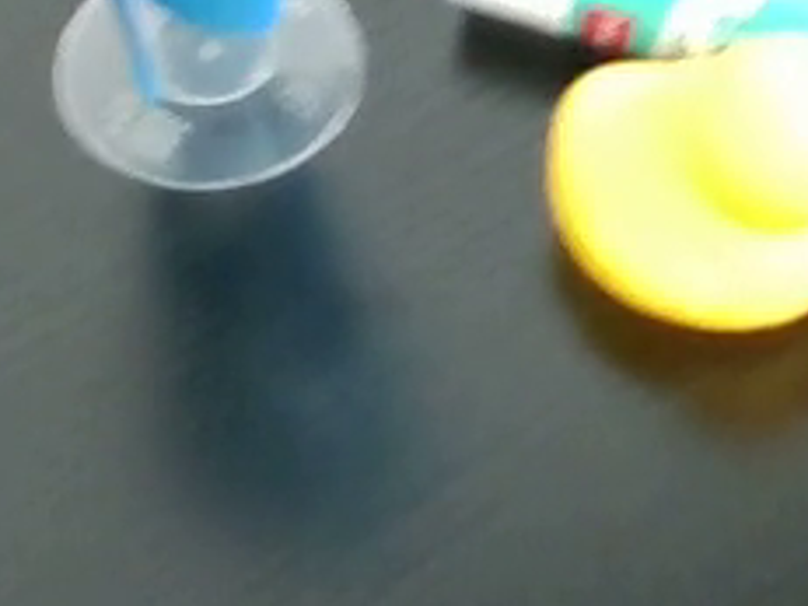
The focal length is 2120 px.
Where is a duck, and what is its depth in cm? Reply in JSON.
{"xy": [722, 187], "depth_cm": 32.0}
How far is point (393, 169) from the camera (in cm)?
35.8
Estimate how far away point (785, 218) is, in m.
0.318
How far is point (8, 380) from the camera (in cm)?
33.7
